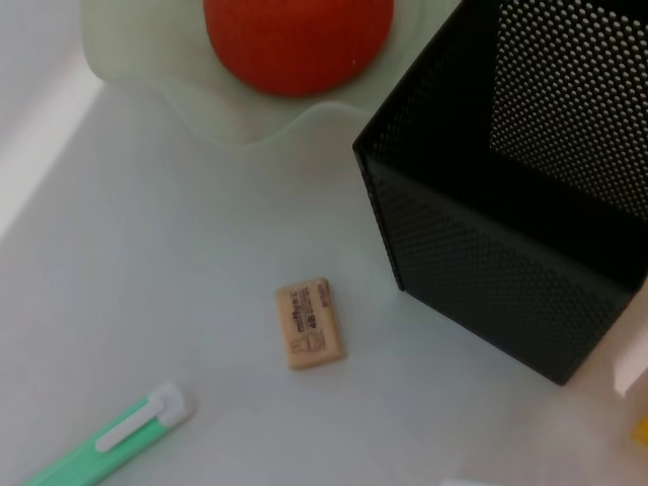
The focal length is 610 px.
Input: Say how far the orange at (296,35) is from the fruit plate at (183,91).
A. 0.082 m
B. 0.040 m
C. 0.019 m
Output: A.
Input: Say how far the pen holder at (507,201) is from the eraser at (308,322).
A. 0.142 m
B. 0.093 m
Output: B.
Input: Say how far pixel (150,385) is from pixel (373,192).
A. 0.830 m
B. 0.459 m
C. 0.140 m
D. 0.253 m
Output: C.
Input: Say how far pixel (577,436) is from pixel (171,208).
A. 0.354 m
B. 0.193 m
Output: B.
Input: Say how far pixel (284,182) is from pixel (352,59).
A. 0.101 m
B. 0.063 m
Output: B.
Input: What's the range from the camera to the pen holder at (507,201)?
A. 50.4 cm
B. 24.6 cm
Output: B.
